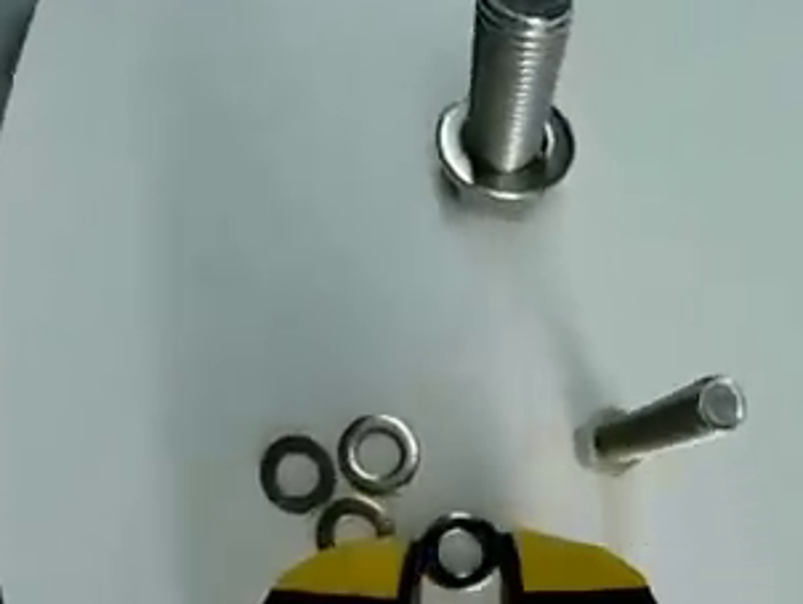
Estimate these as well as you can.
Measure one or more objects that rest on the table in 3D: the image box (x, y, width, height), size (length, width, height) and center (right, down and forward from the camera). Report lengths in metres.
1. silver metal bolt: [580, 375, 167, 96]; [0.011, 0.010, 0.061]; [0.048, 0.026, 0.102] m

